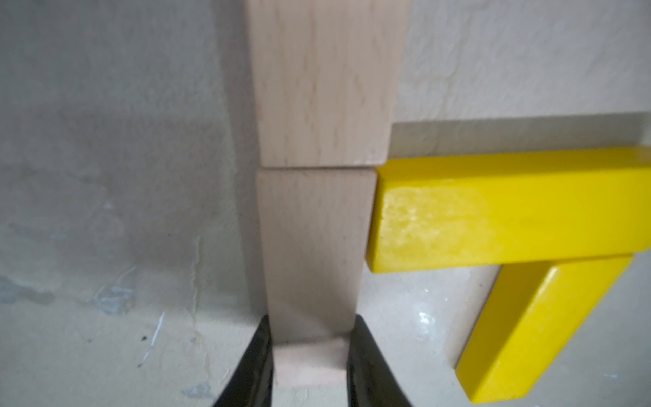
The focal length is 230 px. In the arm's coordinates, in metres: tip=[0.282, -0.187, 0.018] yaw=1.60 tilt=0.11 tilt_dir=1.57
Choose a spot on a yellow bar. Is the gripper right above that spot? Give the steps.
Yellow bar: pixel (523, 207)
Where the gripper would land: (317, 327)
Error right in the image ≈ 0.054 m
Error up in the image ≈ 0.058 m
Image right, in the arm's axes = (cos(yaw), sin(yaw)) = (cos(1.60), sin(1.60)) = (-0.029, 1.000)
Image up, in the arm's axes = (-sin(yaw), cos(yaw)) = (-1.000, -0.029)
Move = error right * image right + error up * image up = 0.054 * (-0.029, 1.000) + 0.058 * (-1.000, -0.029) = (-0.060, 0.052) m
New position = tip + move = (0.282, -0.187) + (-0.060, 0.052) = (0.222, -0.135) m
Distance to move = sqrt((-0.060)^2 + 0.052^2) = 0.079 m
Lined up (within 0.02 m)? 0.079 >= 0.02, so no
